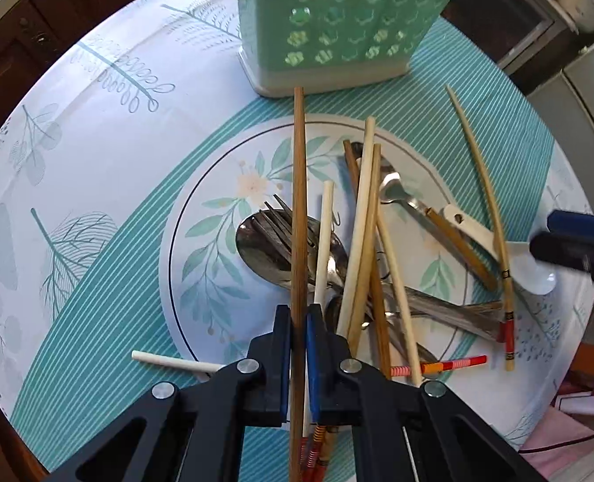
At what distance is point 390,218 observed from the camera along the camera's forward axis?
6.47 inches

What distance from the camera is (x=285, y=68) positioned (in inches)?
5.73

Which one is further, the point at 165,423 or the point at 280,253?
the point at 280,253

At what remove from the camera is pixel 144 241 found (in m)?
0.148

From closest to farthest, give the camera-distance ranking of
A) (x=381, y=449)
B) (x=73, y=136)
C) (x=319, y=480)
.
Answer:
(x=381, y=449) → (x=319, y=480) → (x=73, y=136)

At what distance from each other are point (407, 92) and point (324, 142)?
0.292ft

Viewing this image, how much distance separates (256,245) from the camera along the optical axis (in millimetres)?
151

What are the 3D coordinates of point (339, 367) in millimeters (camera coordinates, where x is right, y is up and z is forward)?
(13, -39, 78)

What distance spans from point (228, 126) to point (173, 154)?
40 millimetres

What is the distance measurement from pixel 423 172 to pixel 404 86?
0.248 ft

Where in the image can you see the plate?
(188, 264)

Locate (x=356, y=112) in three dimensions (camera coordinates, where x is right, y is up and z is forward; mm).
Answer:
(41, 89, 173)

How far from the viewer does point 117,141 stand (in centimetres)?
15.4

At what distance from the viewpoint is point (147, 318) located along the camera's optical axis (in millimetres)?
143

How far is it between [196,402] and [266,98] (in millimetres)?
176

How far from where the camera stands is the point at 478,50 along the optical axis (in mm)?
204

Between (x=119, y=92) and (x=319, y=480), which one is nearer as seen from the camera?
(x=319, y=480)

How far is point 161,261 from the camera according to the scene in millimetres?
148

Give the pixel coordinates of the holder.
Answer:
(339, 17)
